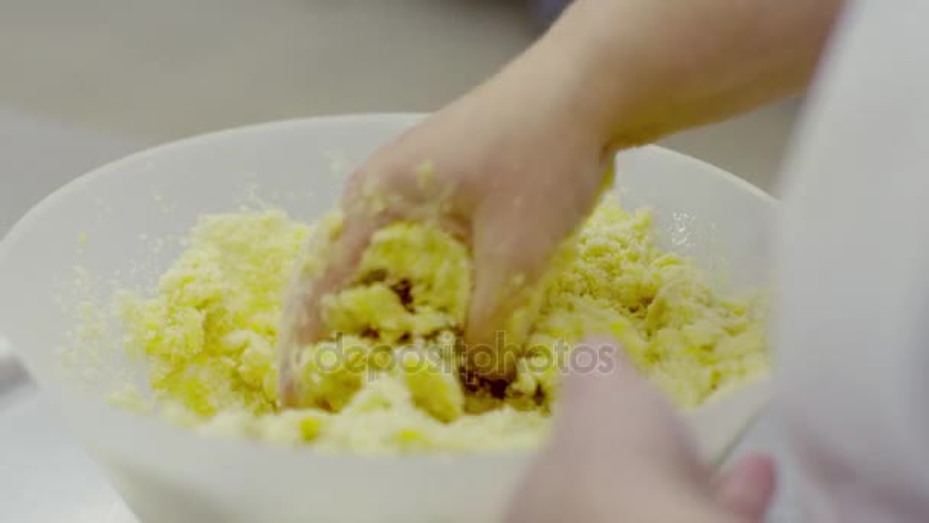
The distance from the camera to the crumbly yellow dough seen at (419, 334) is 61.9 cm.
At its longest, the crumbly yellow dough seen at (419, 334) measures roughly 26.0 cm.
